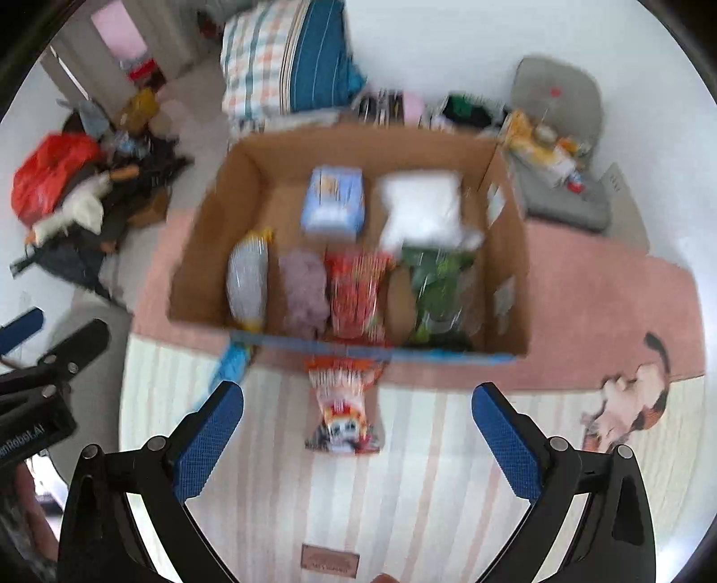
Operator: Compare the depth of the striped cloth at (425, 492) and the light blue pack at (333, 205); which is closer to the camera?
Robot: The striped cloth, I think.
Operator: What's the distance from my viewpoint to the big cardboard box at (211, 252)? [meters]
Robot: 0.29 m or so.
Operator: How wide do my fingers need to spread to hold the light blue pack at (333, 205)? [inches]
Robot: Somewhere near 3 in.
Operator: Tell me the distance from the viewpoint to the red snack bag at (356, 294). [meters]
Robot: Depth: 0.29 m.
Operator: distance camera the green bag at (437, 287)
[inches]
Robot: The green bag at (437, 287) sits about 10 in away.
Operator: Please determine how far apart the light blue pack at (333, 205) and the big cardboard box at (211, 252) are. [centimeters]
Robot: Roughly 16 cm in a straight line.
